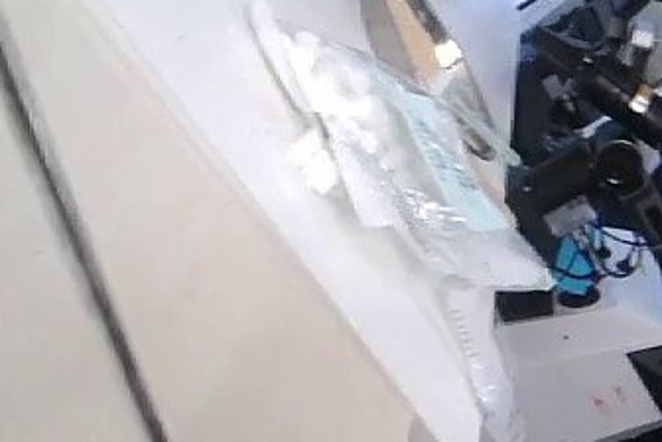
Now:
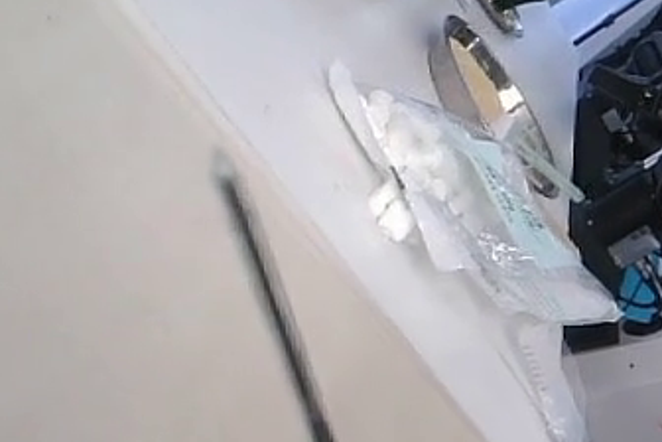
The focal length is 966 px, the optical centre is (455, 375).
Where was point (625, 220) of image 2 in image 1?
[562, 188]
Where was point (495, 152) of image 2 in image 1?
[429, 108]
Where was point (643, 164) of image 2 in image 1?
[582, 133]
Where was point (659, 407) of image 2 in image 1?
[590, 380]
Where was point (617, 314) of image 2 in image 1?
[550, 283]
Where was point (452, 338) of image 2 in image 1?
[377, 298]
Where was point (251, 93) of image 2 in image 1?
[164, 23]
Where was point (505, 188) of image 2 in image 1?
[438, 145]
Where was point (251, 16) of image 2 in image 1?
out of view
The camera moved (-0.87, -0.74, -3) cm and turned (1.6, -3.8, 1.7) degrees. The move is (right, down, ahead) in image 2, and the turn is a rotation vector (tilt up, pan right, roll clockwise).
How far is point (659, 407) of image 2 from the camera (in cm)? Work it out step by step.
Same point in image 1: (590, 380)
Lens distortion: small
With the camera's turn undone = (590, 380) rotated by (-1.6, 3.8, -1.7) degrees = (657, 402)
Disparity in y = 402 − 407 = -5 px, too small to triangulate
Depth by eye ≈ 157.6 cm
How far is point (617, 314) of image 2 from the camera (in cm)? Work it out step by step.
Same point in image 1: (550, 283)
Lens distortion: small
With the camera's turn undone = (550, 283) rotated by (-1.6, 3.8, -1.7) degrees = (613, 306)
Disparity in y = 306 − 314 = -8 px, too small to triangulate
Depth by eye ≈ 94.6 cm
